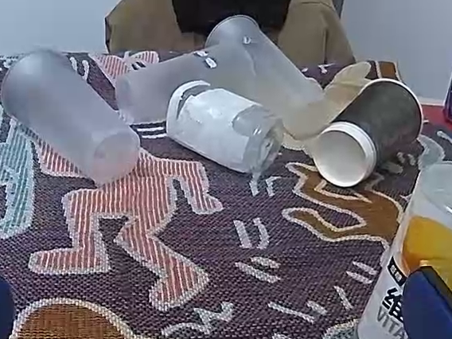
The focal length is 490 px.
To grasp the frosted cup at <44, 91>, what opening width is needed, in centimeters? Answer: 6.8 cm.
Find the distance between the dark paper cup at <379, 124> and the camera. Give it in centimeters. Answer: 47.5 cm.
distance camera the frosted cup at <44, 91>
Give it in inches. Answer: 18.0 in.
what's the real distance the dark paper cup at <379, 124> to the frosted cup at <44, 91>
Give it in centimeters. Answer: 33.5 cm.
